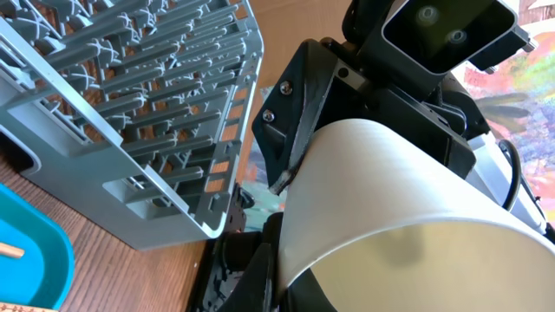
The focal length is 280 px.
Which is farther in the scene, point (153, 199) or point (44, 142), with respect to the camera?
point (153, 199)

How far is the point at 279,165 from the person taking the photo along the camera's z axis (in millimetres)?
130

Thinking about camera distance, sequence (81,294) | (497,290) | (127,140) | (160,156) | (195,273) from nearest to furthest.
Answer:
(497,290)
(81,294)
(127,140)
(160,156)
(195,273)

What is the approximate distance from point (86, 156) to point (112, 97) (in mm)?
145

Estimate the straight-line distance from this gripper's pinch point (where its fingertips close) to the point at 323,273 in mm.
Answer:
32

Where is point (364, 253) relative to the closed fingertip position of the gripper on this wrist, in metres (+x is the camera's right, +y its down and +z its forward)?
(0.039, 0.009, 0.027)

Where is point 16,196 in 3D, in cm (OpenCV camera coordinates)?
(-20.0, 3.0, 21.3)

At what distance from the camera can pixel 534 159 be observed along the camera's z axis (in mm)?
1035

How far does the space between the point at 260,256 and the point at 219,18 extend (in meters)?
0.52

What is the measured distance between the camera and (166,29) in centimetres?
39.4

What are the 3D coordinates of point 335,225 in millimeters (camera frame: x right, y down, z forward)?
(14, 17, 71)

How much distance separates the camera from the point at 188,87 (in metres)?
0.40

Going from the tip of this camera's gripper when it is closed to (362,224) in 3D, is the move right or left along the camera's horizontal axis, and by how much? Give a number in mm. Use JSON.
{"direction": "right", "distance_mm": 21}

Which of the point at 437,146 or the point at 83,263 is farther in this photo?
the point at 83,263

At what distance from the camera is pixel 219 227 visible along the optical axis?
12.60 inches

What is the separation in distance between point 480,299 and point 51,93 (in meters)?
0.24

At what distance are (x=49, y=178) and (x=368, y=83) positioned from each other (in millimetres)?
261

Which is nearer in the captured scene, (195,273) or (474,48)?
(474,48)

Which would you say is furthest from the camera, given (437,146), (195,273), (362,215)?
(195,273)

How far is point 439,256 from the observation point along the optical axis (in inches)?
4.42

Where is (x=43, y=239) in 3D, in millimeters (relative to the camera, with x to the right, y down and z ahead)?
(-196, 69, 233)

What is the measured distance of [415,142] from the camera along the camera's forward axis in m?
0.16

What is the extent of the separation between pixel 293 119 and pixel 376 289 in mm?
83

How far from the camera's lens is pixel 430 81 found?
15.3 centimetres

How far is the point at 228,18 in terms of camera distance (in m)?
0.52

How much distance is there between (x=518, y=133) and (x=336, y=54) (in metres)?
1.17

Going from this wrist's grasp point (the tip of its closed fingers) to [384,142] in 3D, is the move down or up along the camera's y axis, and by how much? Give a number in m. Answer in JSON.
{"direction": "up", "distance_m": 0.039}
